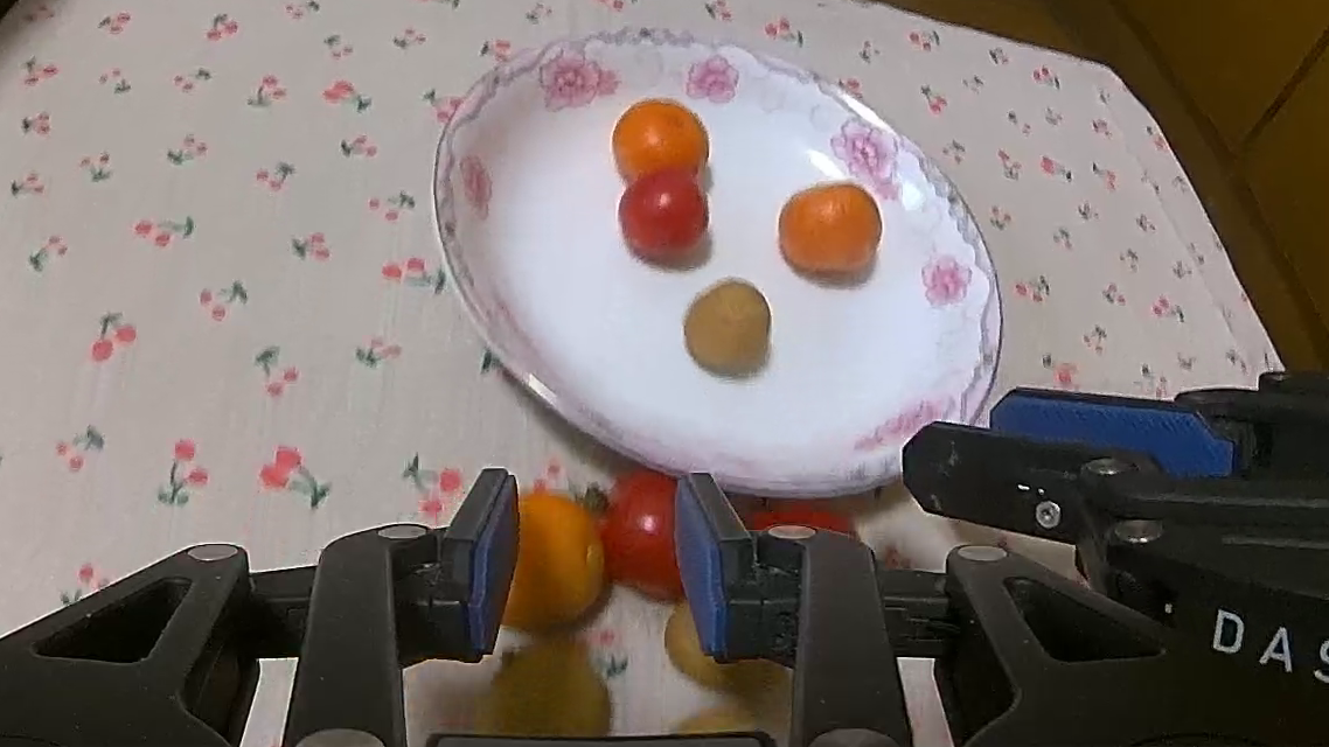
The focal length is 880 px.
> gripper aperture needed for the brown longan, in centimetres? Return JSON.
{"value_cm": 2.6}
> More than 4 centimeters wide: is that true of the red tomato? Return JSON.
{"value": false}
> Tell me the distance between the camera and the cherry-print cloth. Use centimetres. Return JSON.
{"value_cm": 24.6}
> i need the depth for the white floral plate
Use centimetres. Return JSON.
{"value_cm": 25.4}
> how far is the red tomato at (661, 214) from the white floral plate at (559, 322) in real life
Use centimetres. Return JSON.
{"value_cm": 4.8}
